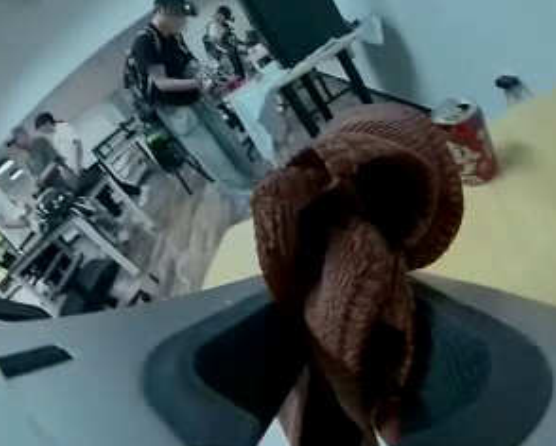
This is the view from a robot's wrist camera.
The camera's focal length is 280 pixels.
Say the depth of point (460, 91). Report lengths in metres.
roughly 1.075 m
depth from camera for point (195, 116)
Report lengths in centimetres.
roughly 182.1 cm
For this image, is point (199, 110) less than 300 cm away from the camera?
yes
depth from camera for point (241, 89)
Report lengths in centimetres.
roughly 158.5 cm
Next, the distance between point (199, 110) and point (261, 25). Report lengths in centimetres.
roughly 84.0 cm
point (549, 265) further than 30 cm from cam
no
